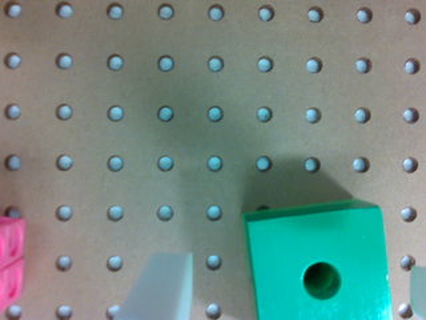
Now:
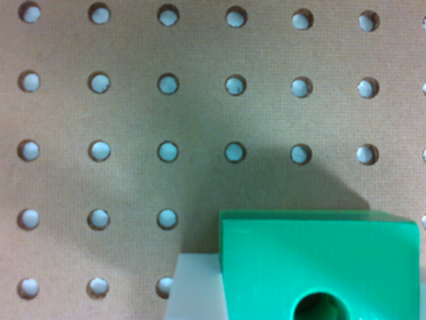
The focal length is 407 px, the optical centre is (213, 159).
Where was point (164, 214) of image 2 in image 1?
[212, 209]
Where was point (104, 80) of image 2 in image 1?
[169, 112]
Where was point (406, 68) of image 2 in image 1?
[391, 101]
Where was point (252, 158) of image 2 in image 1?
[276, 168]
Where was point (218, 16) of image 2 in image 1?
[252, 64]
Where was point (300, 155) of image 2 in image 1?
[311, 165]
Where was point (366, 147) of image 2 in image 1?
[360, 159]
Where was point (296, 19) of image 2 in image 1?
[309, 65]
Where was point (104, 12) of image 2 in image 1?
[168, 61]
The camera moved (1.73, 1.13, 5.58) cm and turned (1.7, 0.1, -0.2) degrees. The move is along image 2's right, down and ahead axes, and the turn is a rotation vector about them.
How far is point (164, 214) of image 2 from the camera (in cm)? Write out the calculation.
Match in image 1: (212, 209)
Lens distortion: small
Without the rotation = (212, 209) rotated by (-1.7, -0.1, 0.2) degrees = (211, 221)
Disparity in x = 211 - 164 = 47 px
Pixels from centre = 211 - 213 = -2 px
Depth = (focal length * move right - pixels from centre * move ahead) / disparity = (407 * 1.73 - (-2) * 5.58) / 47 = (704.11 - (-11.16)) / 47 = 715.27 / 47 = 15.2 cm
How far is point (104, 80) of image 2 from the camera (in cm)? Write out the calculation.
Match in image 1: (169, 112)
Lens distortion: small
Without the rotation = (169, 112) rotated by (-1.7, -0.1, 0.2) degrees = (169, 124)
Disparity in x = 169 - 104 = 65 px
Pixels from centre = 169 - 213 = -44 px
Depth = (focal length * move right - pixels from centre * move ahead) / disparity = (407 * 1.73 - (-44) * 5.58) / 65 = (704.11 - (-245.52)) / 65 = 949.63 / 65 = 14.6 cm
